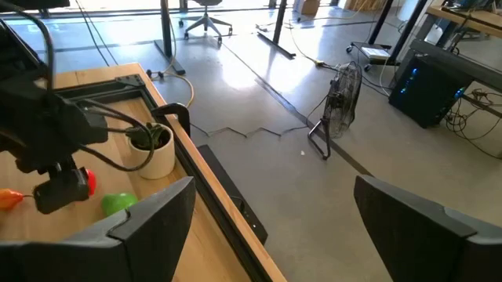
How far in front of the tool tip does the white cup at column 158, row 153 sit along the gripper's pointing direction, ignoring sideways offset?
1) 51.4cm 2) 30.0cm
2)
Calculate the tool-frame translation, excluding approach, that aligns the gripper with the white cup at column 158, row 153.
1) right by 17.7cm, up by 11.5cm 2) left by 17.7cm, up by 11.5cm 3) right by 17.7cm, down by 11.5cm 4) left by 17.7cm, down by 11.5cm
4)
